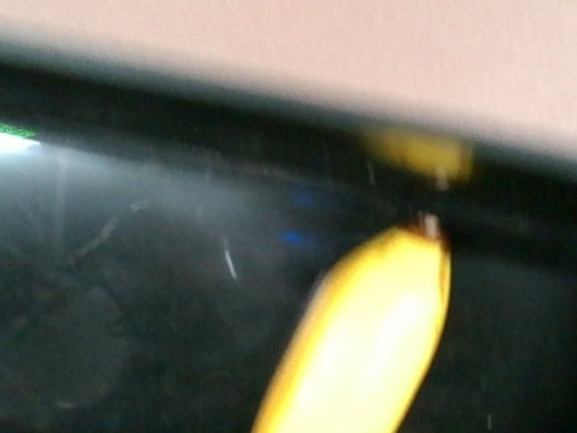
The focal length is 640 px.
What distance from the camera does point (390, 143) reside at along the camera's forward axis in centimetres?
20.3

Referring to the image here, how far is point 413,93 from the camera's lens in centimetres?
20.4

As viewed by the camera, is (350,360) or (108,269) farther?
(108,269)

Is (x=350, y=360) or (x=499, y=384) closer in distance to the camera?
(x=350, y=360)

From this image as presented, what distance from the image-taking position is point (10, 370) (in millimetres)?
210

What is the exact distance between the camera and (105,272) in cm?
20.9

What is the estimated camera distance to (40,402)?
210mm

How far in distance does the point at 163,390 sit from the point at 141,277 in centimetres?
3.7

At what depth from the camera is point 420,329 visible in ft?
0.55

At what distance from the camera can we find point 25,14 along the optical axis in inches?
8.27

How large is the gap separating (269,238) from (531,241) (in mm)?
83

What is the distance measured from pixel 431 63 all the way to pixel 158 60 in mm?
86

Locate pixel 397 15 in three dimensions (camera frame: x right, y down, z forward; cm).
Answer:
(3.4, -6.3, 20.4)

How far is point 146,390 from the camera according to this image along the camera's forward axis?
208 mm

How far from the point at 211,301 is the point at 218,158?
0.05m

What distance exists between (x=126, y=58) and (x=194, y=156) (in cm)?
3.7

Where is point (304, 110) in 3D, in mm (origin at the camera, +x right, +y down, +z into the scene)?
(5, -33, 205)

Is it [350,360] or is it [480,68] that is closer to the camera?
[350,360]

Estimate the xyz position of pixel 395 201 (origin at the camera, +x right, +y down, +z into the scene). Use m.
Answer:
(0.034, -0.005, 0.203)

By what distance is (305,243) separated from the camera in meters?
0.20

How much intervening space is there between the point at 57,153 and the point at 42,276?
0.04 metres
